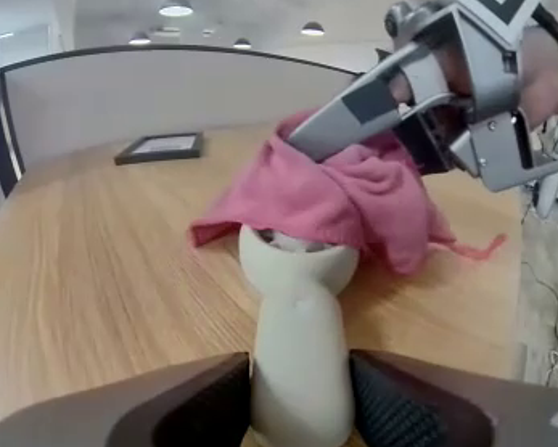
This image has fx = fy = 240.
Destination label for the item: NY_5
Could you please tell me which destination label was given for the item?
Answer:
NY_5
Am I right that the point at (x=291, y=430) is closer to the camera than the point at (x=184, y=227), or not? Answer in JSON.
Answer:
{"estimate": true}
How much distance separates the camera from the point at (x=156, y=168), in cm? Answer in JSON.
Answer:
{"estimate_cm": 38.3}
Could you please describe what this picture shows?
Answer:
A gripper holds a cream-coloured object with a rounded, open top on a wooden table, while another gripper at the upper right holds a pink cloth against it, with a dark-framed item lying in the background.
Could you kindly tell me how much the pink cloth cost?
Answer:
I'm sorry, but the cloth's price can't be told from the photo.
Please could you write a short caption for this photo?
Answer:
Two grippers handling a pale object and a pink cloth over a wooden table.
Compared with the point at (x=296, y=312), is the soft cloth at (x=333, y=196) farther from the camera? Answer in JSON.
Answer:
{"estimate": true}
